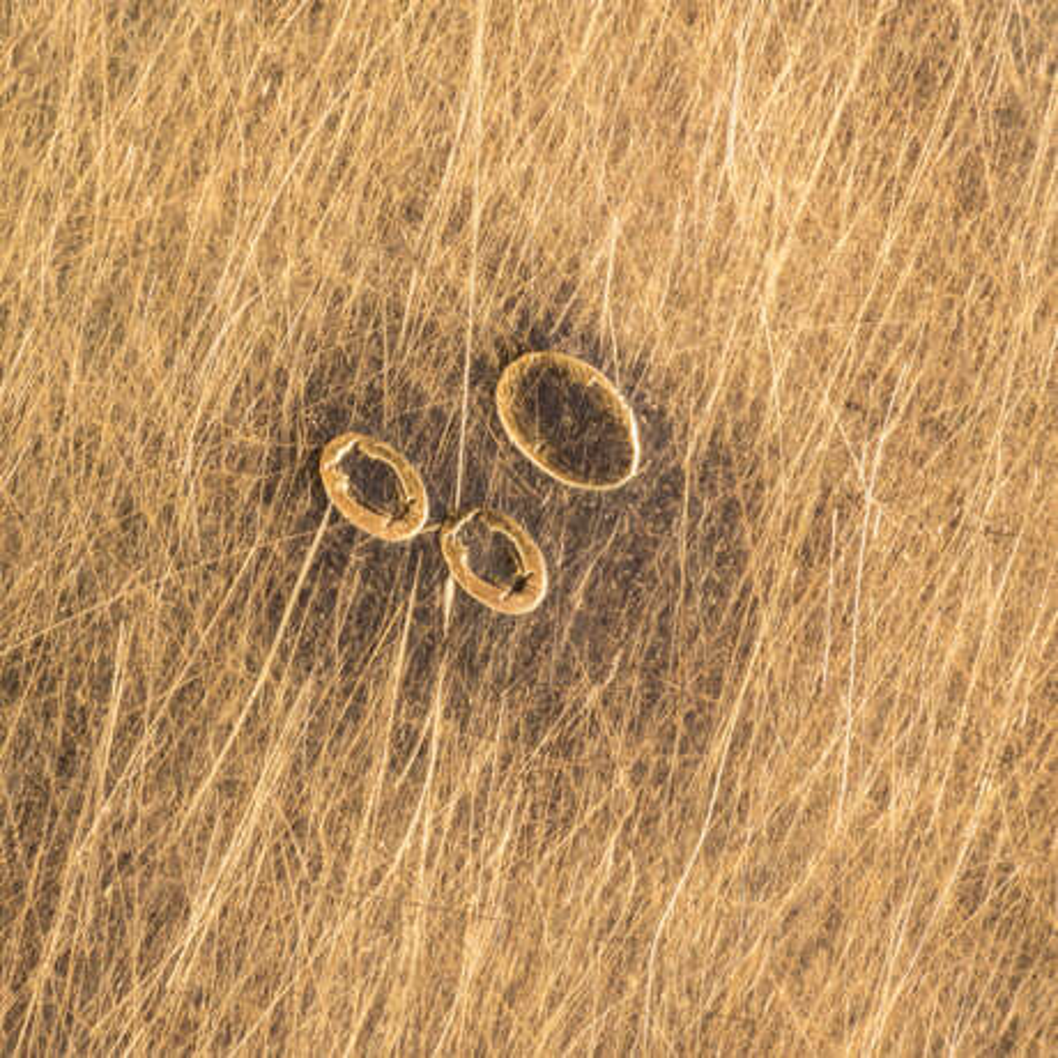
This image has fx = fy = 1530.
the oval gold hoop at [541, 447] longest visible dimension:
28 millimetres.
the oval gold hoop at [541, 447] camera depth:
257 millimetres.
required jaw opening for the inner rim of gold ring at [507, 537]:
10 millimetres.
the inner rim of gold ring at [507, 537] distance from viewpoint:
256 millimetres.
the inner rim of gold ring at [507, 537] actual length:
16 millimetres.
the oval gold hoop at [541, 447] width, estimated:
19 millimetres.
